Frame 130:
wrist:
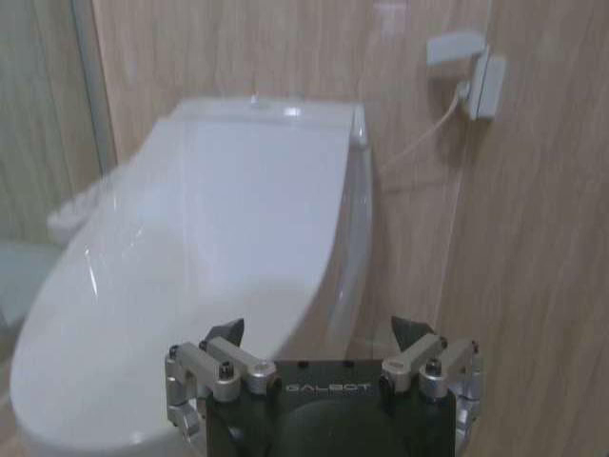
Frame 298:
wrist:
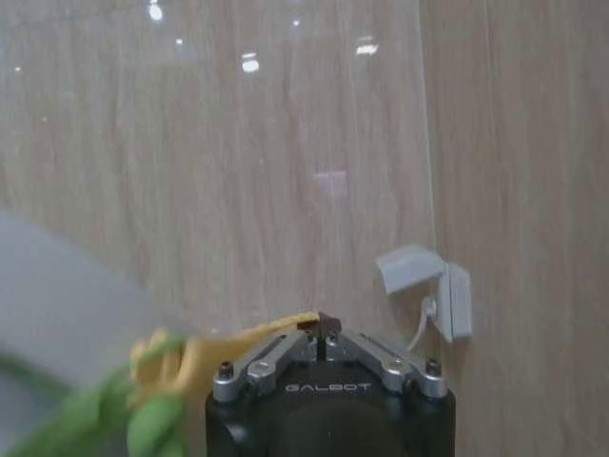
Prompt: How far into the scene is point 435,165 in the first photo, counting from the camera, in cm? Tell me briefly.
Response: Somewhere near 75.2 centimetres.

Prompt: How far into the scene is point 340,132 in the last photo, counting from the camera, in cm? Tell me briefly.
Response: About 57.7 centimetres from the camera.

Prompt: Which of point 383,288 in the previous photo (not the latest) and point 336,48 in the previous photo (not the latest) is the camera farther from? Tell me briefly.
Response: I'd go with point 383,288 in the previous photo (not the latest).

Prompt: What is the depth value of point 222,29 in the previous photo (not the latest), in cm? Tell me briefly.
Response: 80.5 centimetres, roughly.

